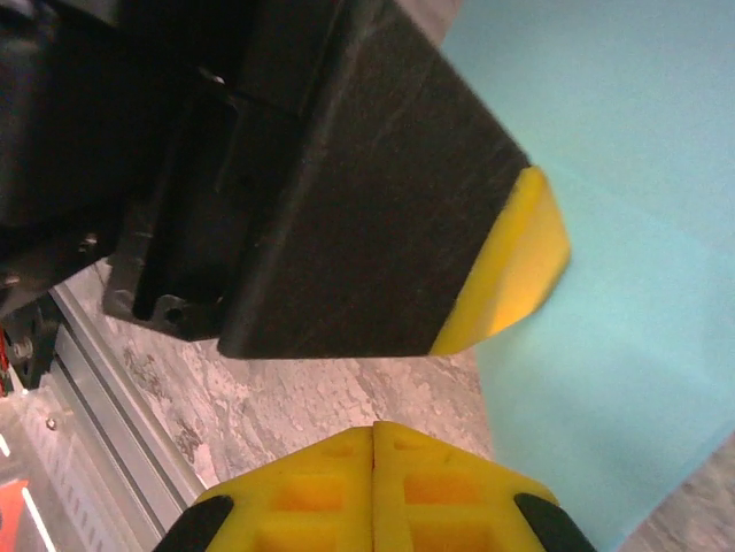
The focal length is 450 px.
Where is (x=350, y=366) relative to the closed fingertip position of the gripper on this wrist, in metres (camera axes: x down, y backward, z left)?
(-0.007, -0.049, 0.007)

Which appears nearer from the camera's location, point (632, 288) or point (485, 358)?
point (632, 288)

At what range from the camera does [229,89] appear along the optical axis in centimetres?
6.5

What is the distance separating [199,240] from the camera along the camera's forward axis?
0.073 meters

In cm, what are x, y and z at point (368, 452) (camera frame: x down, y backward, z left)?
(3.0, -7.7, 0.0)

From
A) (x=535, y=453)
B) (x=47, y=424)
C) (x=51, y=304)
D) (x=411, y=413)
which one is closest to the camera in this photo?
(x=535, y=453)

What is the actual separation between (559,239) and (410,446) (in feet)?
0.159

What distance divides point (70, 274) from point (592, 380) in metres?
0.105

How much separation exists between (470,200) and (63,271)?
0.205 feet

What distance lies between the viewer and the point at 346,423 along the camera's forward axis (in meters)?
0.146

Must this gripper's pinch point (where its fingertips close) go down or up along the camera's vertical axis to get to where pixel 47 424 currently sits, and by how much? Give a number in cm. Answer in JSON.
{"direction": "down", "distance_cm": 6.6}

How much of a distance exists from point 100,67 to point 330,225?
3.3 centimetres

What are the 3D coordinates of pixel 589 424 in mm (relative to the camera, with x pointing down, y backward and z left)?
(34, -102, -51)

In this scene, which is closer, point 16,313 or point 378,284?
point 378,284

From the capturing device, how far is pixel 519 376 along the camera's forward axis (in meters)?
0.111

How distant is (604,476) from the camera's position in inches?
4.00

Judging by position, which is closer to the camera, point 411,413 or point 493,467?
point 493,467

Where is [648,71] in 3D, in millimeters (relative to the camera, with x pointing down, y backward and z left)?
(-41, -90, -57)

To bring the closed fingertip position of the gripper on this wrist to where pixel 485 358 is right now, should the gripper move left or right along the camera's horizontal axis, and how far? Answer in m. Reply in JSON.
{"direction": "right", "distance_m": 0.029}

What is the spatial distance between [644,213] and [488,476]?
63mm

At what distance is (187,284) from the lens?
0.075 meters

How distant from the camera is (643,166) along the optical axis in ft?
0.302

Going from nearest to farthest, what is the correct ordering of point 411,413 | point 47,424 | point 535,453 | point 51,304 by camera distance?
point 535,453, point 411,413, point 51,304, point 47,424

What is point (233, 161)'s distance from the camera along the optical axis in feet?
0.219

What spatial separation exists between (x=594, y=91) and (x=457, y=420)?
0.285ft

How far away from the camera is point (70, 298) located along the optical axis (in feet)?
0.869

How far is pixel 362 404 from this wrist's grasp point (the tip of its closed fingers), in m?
0.048
